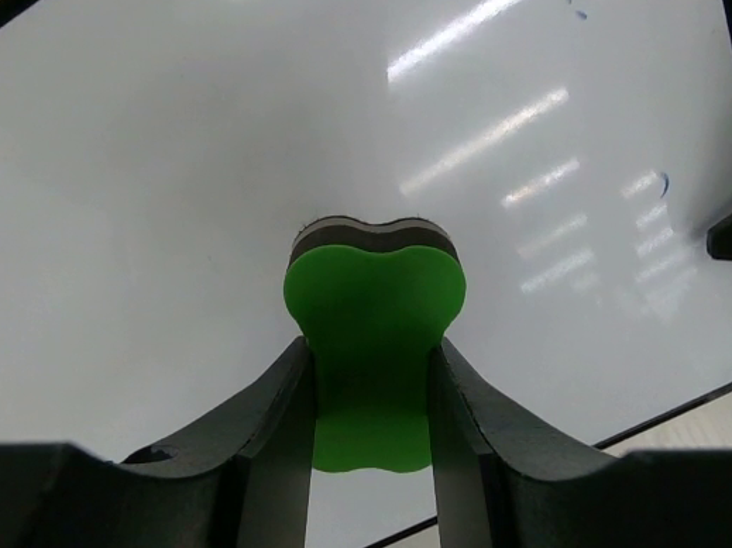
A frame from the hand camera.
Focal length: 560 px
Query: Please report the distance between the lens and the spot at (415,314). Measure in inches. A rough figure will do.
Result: Roughly 5 inches.
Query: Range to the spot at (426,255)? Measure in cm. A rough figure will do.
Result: Looks like 13 centimeters.
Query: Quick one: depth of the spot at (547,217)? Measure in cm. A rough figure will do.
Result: I'd say 21 centimeters.
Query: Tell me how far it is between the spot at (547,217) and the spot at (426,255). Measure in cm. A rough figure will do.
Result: About 10 centimeters apart.
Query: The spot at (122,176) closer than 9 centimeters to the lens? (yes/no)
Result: no
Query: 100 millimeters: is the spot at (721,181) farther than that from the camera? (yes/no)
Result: yes
